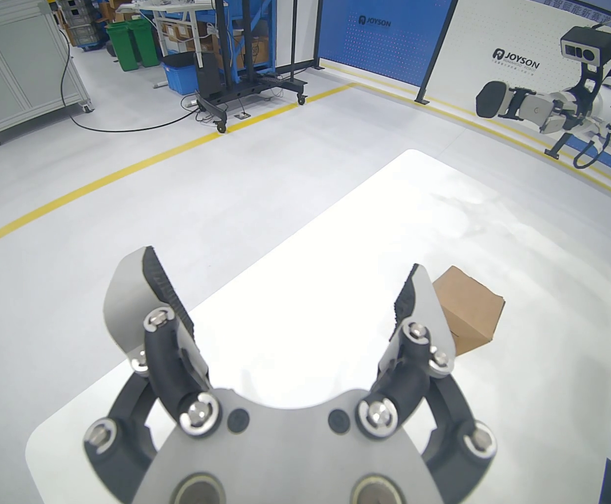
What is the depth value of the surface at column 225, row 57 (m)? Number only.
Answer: 1.94
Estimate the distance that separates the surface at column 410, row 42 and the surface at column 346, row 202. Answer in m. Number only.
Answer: 3.10
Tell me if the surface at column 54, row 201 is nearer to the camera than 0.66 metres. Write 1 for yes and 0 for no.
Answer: 0
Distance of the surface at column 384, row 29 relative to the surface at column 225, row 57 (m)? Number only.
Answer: 1.88
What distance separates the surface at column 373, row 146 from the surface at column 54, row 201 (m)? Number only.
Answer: 2.27
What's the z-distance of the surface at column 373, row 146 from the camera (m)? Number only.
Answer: 1.97
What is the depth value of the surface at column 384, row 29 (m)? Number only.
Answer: 2.57
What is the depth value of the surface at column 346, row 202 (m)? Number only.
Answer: 0.53
